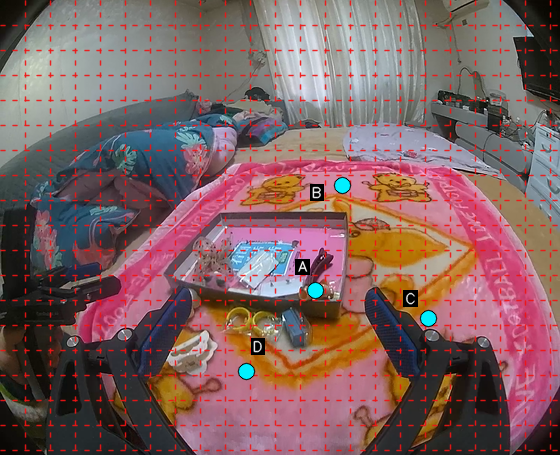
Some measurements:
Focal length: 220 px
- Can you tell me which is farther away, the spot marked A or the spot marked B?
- The spot marked B sits farther back.
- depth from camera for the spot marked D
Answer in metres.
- It's 0.217 m away.
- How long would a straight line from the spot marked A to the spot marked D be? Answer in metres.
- Somewhere around 0.133 m.
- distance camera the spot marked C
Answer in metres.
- It's about 0.223 m away.
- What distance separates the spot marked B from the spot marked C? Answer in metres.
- About 0.460 m, straight-line.
